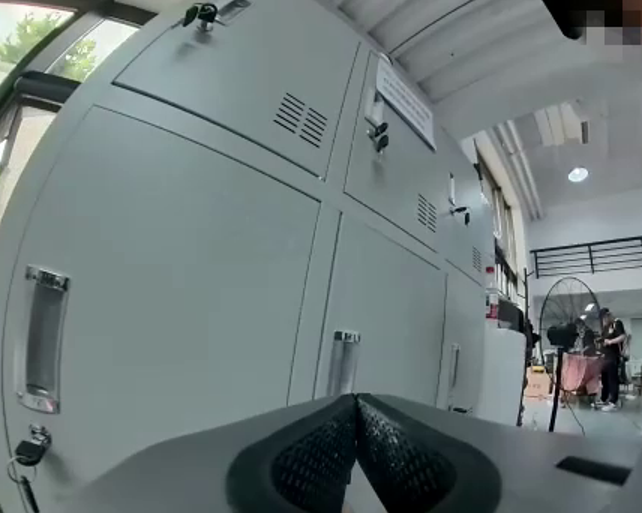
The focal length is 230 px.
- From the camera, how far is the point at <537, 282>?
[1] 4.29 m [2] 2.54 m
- [1]
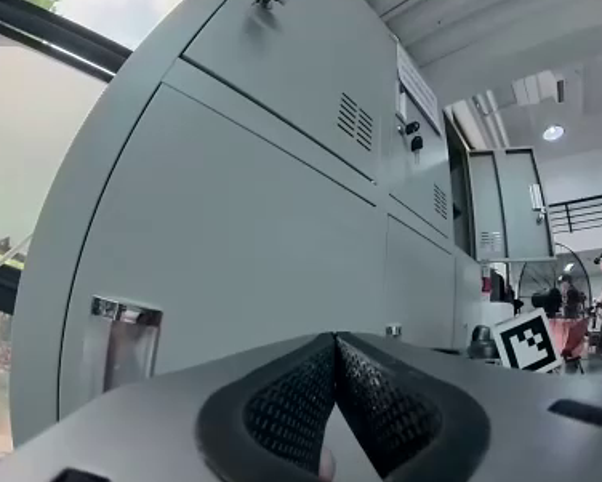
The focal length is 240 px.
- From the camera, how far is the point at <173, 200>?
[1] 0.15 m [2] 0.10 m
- [1]
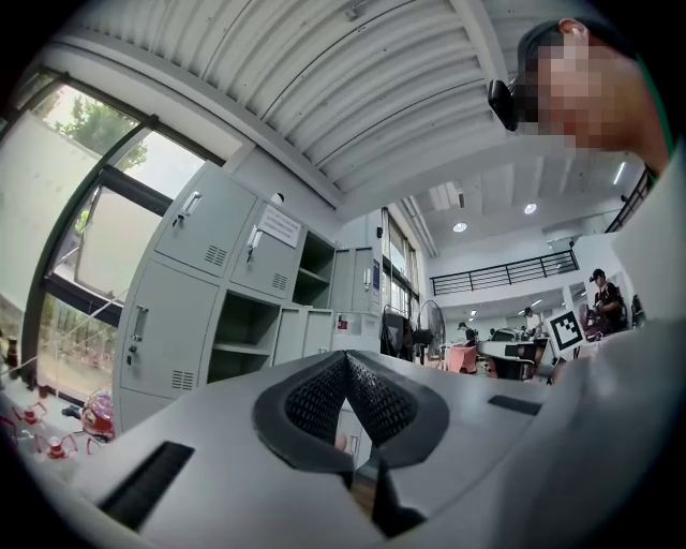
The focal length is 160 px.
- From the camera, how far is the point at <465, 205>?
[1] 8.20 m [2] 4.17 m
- [2]
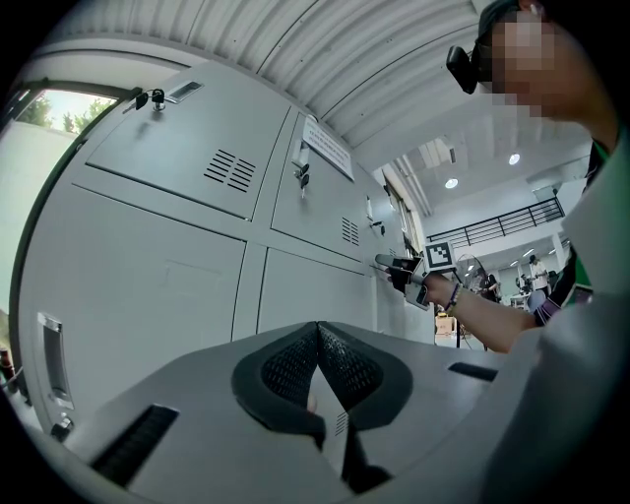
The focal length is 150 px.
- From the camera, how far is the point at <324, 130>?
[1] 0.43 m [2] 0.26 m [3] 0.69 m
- [1]
